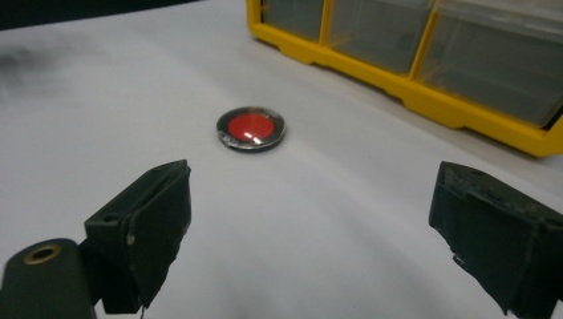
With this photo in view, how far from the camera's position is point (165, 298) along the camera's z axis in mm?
152

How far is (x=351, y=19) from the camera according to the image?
0.318 metres

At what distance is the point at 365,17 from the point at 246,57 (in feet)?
0.531

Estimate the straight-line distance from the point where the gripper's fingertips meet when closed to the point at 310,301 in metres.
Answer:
0.080

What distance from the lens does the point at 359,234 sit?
0.609 feet

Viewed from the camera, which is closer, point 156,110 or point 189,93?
point 156,110

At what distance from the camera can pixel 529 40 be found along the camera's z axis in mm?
213

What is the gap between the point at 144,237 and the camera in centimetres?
6.8

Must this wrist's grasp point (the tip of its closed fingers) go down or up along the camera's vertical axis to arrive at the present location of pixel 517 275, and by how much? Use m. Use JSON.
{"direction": "down", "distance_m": 0.019}

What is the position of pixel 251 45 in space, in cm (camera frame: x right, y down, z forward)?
(-4.3, -16.6, 42.3)

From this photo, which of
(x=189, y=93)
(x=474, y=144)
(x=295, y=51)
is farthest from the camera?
(x=295, y=51)

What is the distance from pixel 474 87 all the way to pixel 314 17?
0.647 ft

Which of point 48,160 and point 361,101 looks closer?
point 48,160

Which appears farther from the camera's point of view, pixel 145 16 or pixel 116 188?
pixel 145 16

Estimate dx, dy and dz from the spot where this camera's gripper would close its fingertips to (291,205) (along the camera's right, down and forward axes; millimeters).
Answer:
(-2, 26, 89)

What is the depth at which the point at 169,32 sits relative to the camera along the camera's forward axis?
453mm

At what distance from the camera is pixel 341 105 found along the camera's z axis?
304mm

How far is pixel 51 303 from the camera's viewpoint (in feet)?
0.157

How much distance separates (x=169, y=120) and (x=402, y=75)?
0.241 metres

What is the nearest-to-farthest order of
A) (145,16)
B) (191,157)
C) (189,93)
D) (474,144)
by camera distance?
(191,157) → (474,144) → (189,93) → (145,16)

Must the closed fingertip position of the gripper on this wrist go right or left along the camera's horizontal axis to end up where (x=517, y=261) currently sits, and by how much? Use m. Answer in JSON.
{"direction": "right", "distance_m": 0.042}

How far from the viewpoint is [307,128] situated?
10.69 inches

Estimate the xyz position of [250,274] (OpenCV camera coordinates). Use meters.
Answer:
(-0.017, 0.065, 0.163)

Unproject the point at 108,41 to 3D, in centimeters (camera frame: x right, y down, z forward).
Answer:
(-25.1, -17.0, 41.6)

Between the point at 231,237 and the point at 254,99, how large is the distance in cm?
17.1

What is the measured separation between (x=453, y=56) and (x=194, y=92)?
25.7 centimetres

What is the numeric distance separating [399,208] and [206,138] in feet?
0.543
